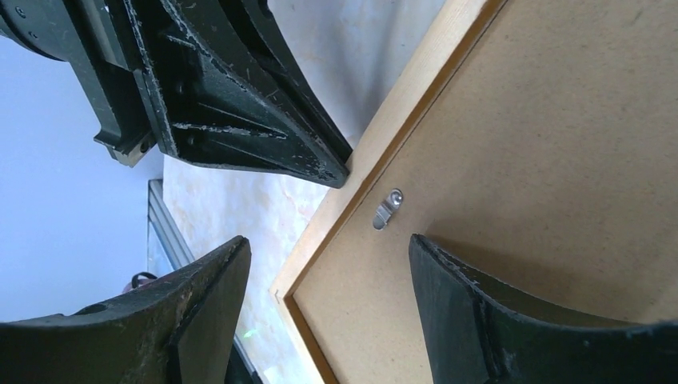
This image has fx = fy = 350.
At what distance from the camera does the small metal clip @ (x=388, y=206) appear?
A) 16 centimeters
B) 52 centimeters
C) 9 centimeters
D) 29 centimeters
-> A
What's the range from the camera to point (x=443, y=223)?
A) 14 centimeters
B) 3 centimeters
C) 6 centimeters
D) 1 centimeter
-> A
What's the distance from my viewpoint to point (x=152, y=80)?
A) 6 centimeters
B) 13 centimeters
-> B
Please tell me the depth of point (x=393, y=271) as seen from the camera.
A) 34 centimeters
B) 4 centimeters
C) 17 centimeters
D) 8 centimeters
-> C
Report the depth value at point (x=133, y=209).
A) 93 centimeters
B) 56 centimeters
-> B
I wonder if point (x=179, y=202) is further away from the camera than point (x=159, y=196).
A) No
B) Yes
-> A
Roughly how far is the small metal clip @ (x=388, y=206) from point (x=393, y=271) in the actual scene?
A) 12 centimeters
B) 22 centimeters
C) 3 centimeters
D) 6 centimeters
-> C
What's the distance from my viewpoint to point (x=46, y=189)?
A) 47 centimeters
B) 29 centimeters
C) 19 centimeters
-> A
